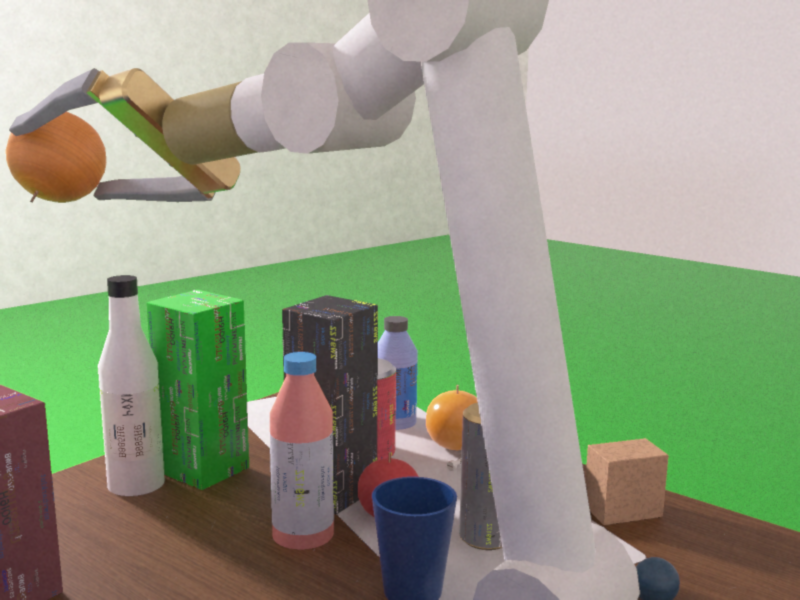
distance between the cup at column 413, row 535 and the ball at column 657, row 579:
21 cm
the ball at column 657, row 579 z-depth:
76 cm
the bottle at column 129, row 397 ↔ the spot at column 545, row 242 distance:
60 cm
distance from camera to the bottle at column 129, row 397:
93 cm
